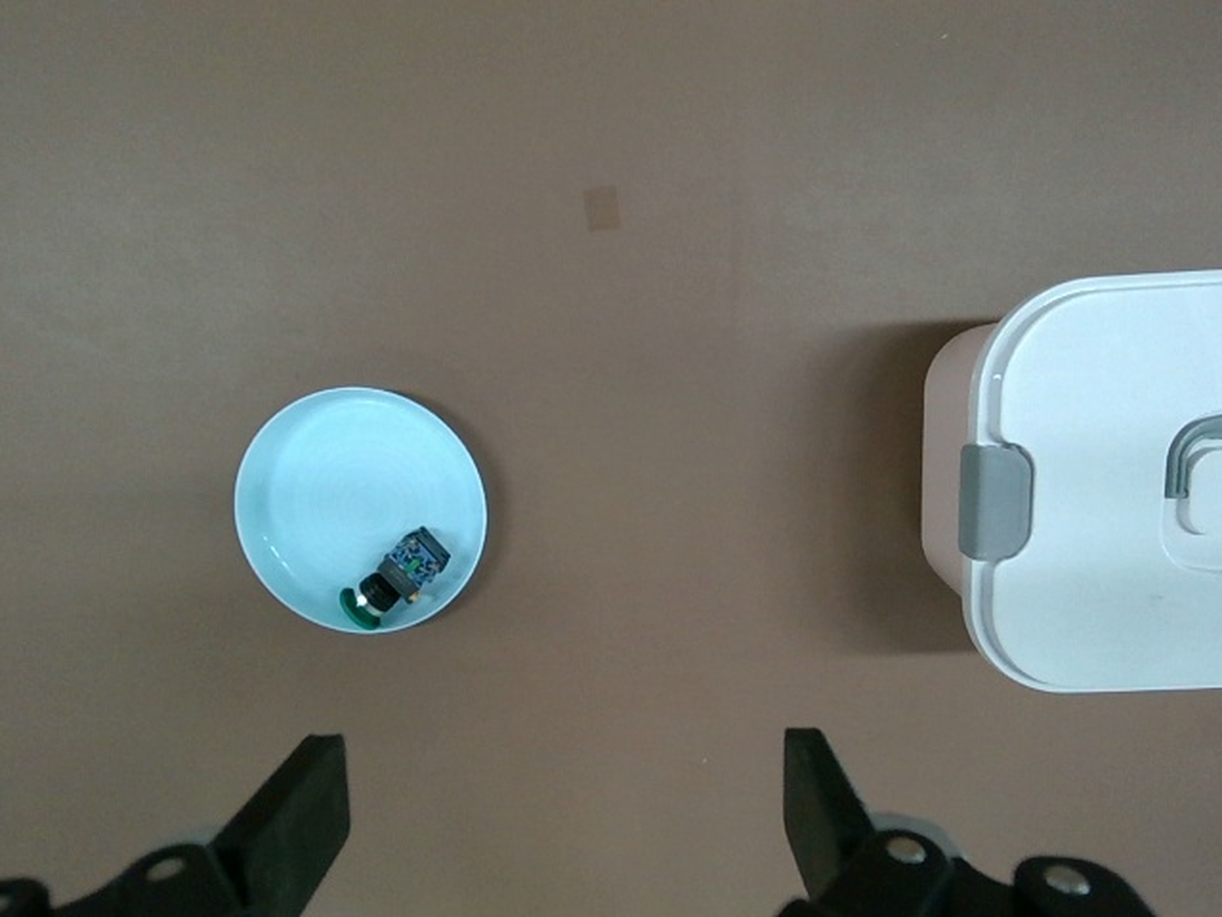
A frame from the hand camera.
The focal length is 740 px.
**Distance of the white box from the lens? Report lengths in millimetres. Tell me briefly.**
Close to 402 mm.

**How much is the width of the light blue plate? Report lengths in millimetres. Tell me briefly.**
About 187 mm, judging by the image.

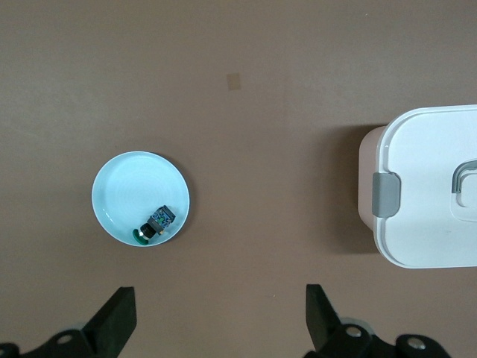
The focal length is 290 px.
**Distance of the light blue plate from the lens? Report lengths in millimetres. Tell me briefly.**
Close to 559 mm.

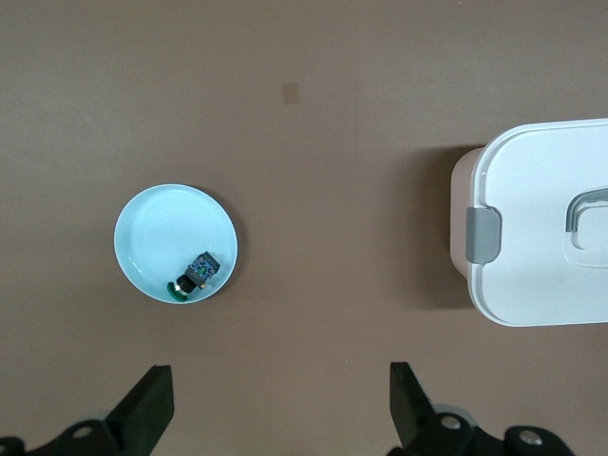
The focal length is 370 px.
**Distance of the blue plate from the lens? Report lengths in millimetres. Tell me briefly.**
Close to 565 mm.

